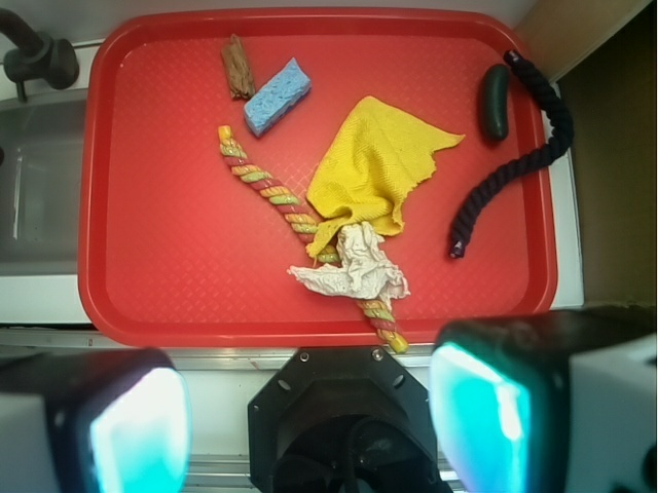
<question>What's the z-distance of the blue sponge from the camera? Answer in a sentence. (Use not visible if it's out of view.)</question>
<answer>I'd estimate 11.1 inches.</answer>
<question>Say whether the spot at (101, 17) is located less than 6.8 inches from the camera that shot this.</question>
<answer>nope</answer>
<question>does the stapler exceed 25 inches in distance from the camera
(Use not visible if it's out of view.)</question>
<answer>not visible</answer>
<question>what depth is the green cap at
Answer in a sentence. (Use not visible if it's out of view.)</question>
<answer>not visible</answer>
